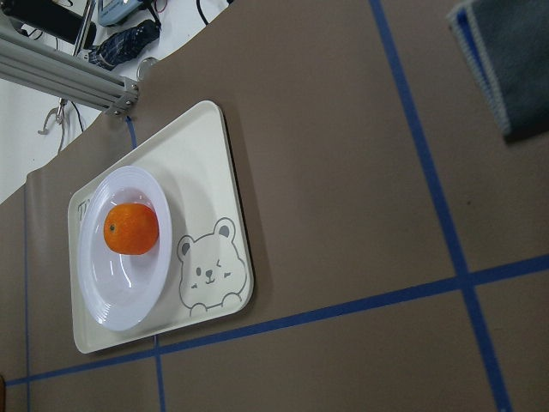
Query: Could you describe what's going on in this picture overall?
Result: A cream tray with a line drawing of a bear sits on a brown surface crossed by blue lines, holding a white dish with an orange fruit in it. A dark grey folded item lies at the upper right. Metal framing, cables and some dark objects are visible against a white area at the upper left.
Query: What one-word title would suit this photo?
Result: Orange
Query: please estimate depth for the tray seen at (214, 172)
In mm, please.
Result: About 494mm
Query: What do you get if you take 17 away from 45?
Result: 28
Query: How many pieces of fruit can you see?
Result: Just one
